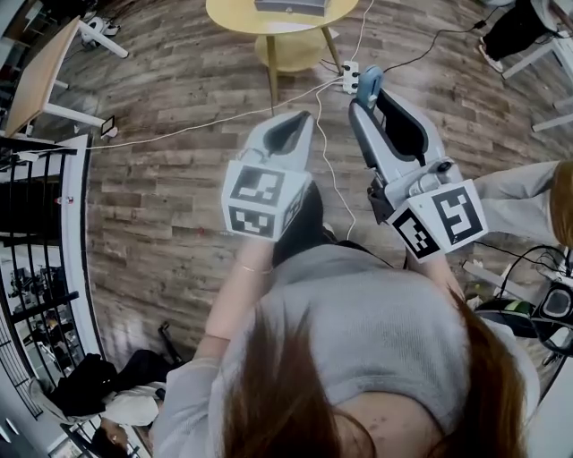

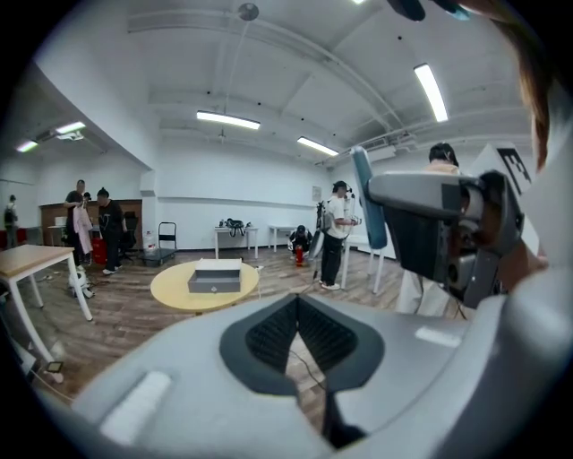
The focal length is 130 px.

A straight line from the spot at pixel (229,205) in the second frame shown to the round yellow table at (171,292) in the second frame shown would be 10 ft long.
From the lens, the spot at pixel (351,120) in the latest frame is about 8 ft away.
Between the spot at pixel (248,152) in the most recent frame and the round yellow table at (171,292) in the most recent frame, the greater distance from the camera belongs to the spot at pixel (248,152) in the most recent frame.
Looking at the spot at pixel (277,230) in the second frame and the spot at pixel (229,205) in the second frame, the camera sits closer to the spot at pixel (229,205) in the second frame.
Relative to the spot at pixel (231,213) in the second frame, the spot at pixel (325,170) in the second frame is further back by 4 ft.
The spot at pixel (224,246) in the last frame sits 11 ft from the camera.
